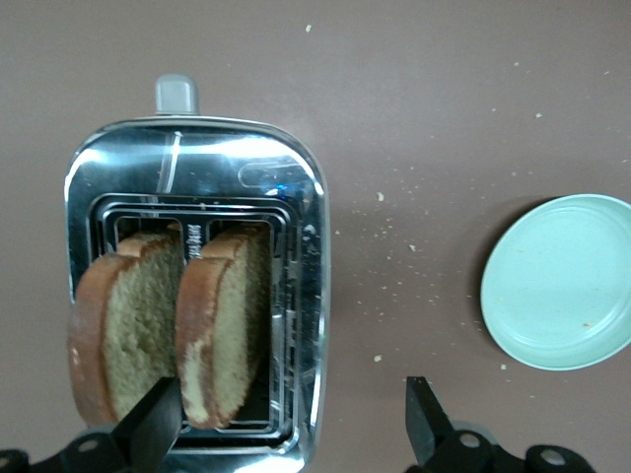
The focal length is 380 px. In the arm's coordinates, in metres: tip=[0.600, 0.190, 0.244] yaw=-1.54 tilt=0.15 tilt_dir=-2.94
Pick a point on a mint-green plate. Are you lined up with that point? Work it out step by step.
Mint-green plate: pixel (557, 273)
Spot straight below the gripper: (298, 318)
Offset right in the image ~ 0.281 m
Offset up in the image ~ -0.041 m (measured parallel to the ground, though from here the point appears above the landing spot)
Image right, in the arm's axes = (cos(yaw), sin(yaw)) = (cos(-1.54), sin(-1.54)) = (0.031, -1.000)
Image up, in the arm's axes = (-sin(yaw), cos(yaw)) = (1.000, 0.031)
Move = offset right * image right + offset up * image up = 0.281 * (0.031, -1.000) + (-0.041) * (1.000, 0.031) = (-0.032, -0.282) m
Goal = tip + move = (0.600, 0.190) + (-0.032, -0.282) = (0.568, -0.092) m
Length of the move = sqrt((-0.032)**2 + (-0.282)**2) = 0.284 m
Lined up (within 0.02 m)? 0.284 >= 0.02, so no
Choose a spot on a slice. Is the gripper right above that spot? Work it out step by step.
Slice: pixel (222, 319)
Spot straight below the gripper: (298, 318)
Offset right in the image ~ -0.038 m
Offset up in the image ~ 0.016 m
Image right, in the arm's axes = (cos(yaw), sin(yaw)) = (cos(-1.54), sin(-1.54)) = (0.031, -1.000)
Image up, in the arm's axes = (-sin(yaw), cos(yaw)) = (1.000, 0.031)
Move = offset right * image right + offset up * image up = -0.038 * (0.031, -1.000) + 0.016 * (1.000, 0.031) = (0.015, 0.038) m
Goal = tip + move = (0.600, 0.190) + (0.015, 0.038) = (0.615, 0.228) m
Length of the move = sqrt(0.015**2 + 0.038**2) = 0.041 m
Lined up (within 0.02 m)? 0.041 >= 0.02, so no
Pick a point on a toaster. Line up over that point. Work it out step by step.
Toaster: pixel (202, 174)
Spot straight below the gripper: (298, 318)
Offset right in the image ~ -0.050 m
Offset up in the image ~ 0.087 m
Image right, in the arm's axes = (cos(yaw), sin(yaw)) = (cos(-1.54), sin(-1.54)) = (0.031, -1.000)
Image up, in the arm's axes = (-sin(yaw), cos(yaw)) = (1.000, 0.031)
Move = offset right * image right + offset up * image up = -0.050 * (0.031, -1.000) + 0.087 * (1.000, 0.031) = (0.085, 0.053) m
Goal = tip + move = (0.600, 0.190) + (0.085, 0.053) = (0.685, 0.243) m
Length of the move = sqrt(0.085**2 + 0.053**2) = 0.100 m
Lined up before the move (within 0.02 m)? 0.100 >= 0.02, so no
